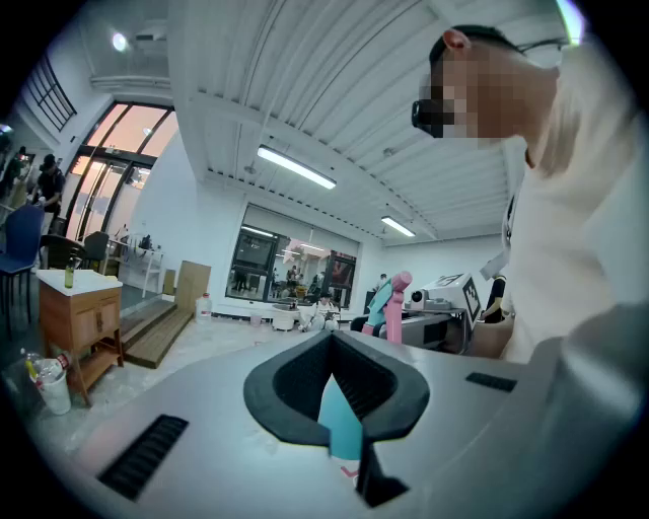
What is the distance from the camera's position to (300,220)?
3.823 m

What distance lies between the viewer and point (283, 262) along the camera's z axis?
3.650 metres

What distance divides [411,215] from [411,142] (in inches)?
64.79

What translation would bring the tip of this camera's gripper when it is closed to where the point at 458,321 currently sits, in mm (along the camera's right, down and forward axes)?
(159, 29, 41)

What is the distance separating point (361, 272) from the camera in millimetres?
4590

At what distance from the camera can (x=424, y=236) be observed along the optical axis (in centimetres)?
373.8

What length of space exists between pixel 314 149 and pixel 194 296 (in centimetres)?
322.5

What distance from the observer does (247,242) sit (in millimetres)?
3196

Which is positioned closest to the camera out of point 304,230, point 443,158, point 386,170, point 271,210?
point 443,158

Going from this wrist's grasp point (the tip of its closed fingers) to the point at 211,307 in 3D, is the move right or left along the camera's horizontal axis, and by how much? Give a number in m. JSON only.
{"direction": "left", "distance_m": 2.039}

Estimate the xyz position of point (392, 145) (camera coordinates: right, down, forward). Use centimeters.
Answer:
(80.4, -137.0, 155.2)

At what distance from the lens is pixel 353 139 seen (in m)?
1.599

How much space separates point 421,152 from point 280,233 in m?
3.194

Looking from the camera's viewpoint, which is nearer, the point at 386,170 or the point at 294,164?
the point at 294,164

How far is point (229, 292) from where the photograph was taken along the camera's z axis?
293.9cm

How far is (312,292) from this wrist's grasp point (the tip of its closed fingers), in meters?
4.046

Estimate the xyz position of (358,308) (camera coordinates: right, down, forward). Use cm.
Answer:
(94.5, 155.4, 445.1)

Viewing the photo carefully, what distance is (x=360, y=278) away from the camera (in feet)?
14.988

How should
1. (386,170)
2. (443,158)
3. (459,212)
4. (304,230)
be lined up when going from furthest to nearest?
1. (304,230)
2. (459,212)
3. (386,170)
4. (443,158)

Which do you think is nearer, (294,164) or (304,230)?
(294,164)

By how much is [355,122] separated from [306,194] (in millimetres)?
1938

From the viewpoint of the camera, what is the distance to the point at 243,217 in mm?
3086

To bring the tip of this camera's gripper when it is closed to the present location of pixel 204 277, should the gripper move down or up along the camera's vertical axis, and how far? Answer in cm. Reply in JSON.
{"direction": "down", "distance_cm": 33.6}

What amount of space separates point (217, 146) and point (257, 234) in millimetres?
1948

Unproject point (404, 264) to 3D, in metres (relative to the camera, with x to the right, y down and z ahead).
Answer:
(2.244, 0.200, 4.210)

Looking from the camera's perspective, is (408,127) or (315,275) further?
(315,275)

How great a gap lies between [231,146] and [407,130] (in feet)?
8.053
